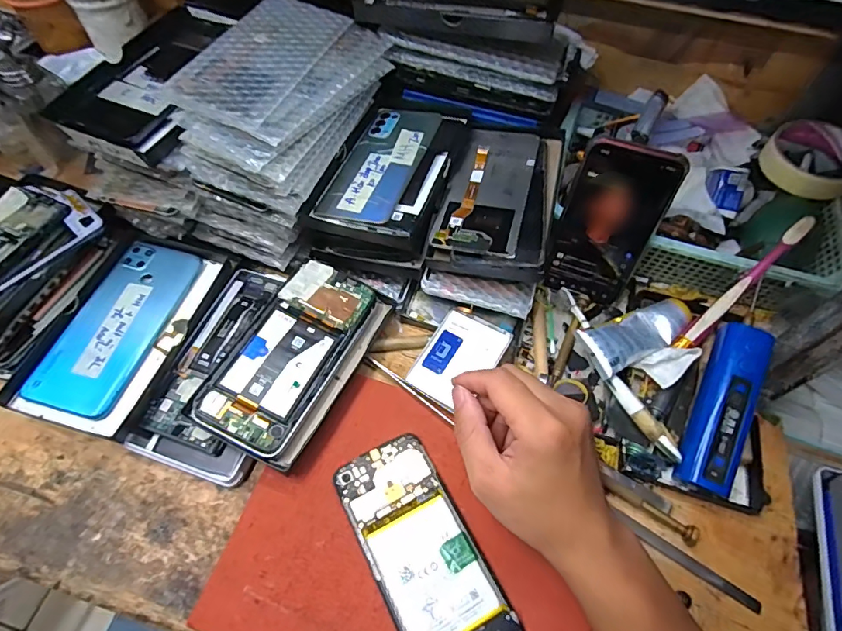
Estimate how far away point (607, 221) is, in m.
0.399
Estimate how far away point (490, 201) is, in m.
0.415
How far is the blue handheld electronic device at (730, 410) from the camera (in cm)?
36.3
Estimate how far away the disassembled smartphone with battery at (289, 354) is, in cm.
38.1
